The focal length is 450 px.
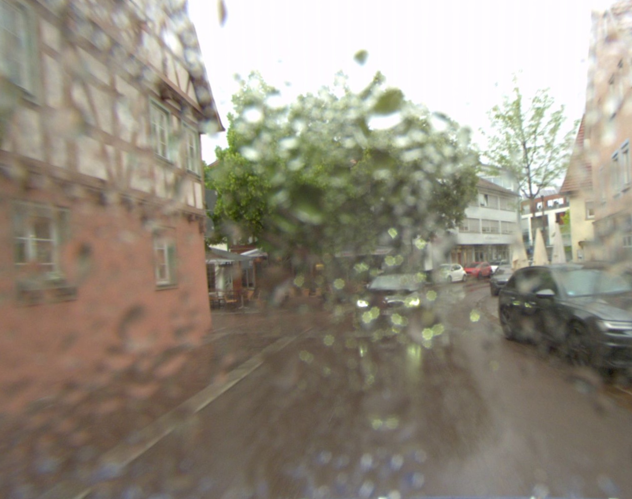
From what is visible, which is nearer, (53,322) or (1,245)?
(1,245)

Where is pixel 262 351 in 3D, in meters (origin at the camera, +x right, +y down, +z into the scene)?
(-0.98, 2.08, 9.32)

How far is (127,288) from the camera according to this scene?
28.0 feet

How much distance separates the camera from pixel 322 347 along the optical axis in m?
9.59

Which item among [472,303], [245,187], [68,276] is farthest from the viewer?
[245,187]

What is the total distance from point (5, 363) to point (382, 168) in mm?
18898

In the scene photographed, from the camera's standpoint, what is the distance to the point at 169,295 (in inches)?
394

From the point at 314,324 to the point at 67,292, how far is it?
25.0 feet

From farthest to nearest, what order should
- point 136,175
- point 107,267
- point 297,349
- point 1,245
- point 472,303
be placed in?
point 472,303, point 297,349, point 136,175, point 107,267, point 1,245

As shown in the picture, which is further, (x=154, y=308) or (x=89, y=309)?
(x=154, y=308)

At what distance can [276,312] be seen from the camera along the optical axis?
19.2m

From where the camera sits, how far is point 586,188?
2693 cm

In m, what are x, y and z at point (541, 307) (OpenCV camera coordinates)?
(3.51, 0.90, 6.47)

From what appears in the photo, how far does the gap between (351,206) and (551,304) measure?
16.8 m

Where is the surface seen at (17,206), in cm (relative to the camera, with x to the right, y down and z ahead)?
(-359, -50, 627)

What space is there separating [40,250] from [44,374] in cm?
174

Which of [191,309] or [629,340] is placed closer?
[629,340]

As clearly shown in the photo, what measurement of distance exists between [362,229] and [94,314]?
15.0 m

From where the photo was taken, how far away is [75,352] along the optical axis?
706 cm

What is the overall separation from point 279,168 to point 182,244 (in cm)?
794

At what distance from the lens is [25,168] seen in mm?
6264

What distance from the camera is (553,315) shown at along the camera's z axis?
618cm

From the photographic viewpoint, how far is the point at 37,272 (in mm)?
7031
